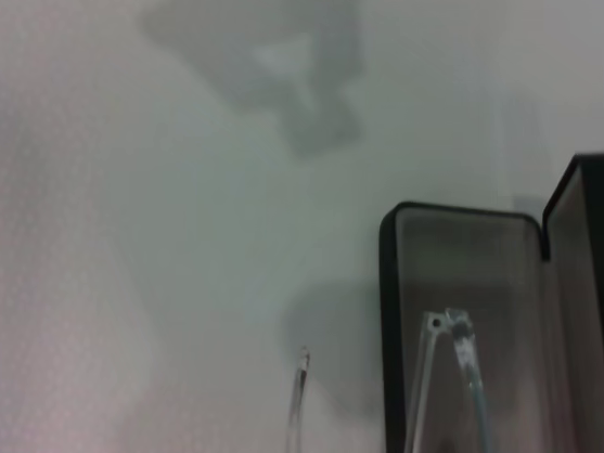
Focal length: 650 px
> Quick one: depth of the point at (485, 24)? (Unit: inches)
Approx. 11.7 inches
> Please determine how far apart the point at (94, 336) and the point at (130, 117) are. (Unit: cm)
Approx. 7.9 centimeters
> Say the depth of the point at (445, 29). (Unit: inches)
Approx. 11.4 inches
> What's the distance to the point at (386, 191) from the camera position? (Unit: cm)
Approx. 26.1 centimeters
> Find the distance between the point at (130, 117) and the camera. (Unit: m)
Approx. 0.243 meters
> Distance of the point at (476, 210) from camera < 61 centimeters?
Yes
